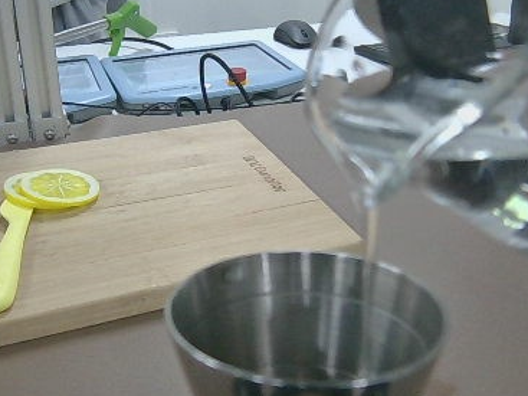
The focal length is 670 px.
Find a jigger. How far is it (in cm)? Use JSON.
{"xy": [308, 350], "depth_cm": 13.5}
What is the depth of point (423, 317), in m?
0.120
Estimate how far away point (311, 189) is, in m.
0.556
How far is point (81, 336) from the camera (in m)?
0.388
